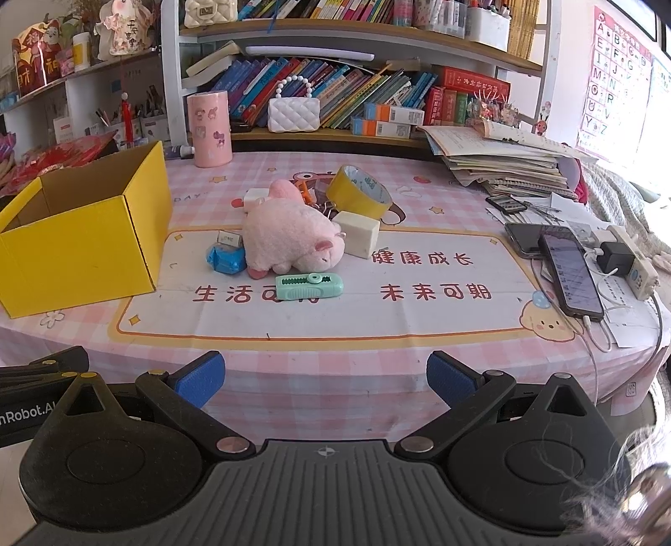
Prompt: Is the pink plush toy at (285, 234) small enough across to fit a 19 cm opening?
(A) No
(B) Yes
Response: B

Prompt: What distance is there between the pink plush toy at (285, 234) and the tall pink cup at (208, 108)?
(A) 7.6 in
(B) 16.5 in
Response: B

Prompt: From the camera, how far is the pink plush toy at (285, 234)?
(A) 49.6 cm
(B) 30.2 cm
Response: B

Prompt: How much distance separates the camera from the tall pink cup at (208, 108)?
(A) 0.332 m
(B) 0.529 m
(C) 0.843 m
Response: B

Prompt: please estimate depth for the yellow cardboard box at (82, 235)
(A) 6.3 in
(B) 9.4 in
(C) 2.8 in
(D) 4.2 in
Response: B

